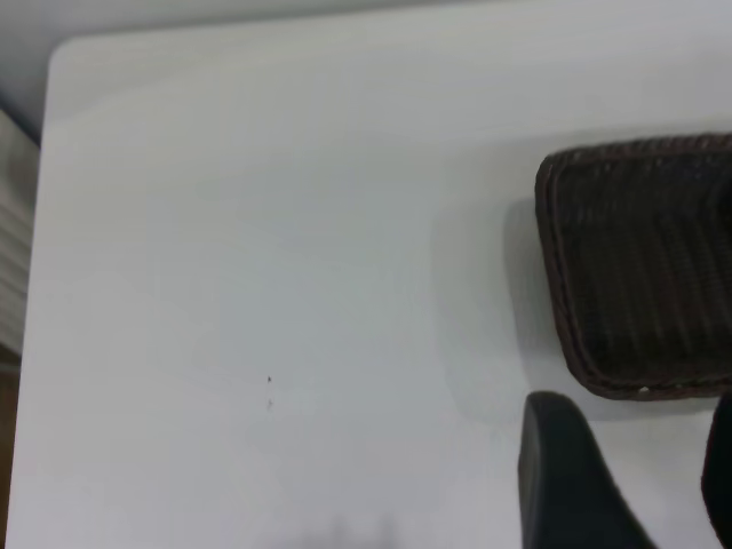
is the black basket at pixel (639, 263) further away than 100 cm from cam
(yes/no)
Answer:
No
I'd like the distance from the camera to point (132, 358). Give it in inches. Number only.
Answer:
24.1
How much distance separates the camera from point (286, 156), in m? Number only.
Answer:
0.678
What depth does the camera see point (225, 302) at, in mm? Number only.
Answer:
627
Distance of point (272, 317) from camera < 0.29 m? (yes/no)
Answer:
No
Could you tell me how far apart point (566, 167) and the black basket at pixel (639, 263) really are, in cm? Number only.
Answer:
12.0
